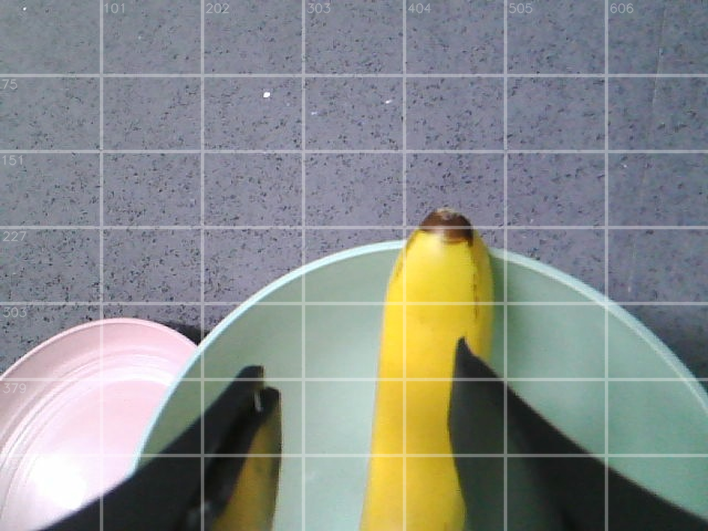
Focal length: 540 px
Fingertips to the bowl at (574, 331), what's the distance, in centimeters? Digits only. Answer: 10.6
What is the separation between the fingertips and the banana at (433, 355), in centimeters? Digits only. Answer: 6.6
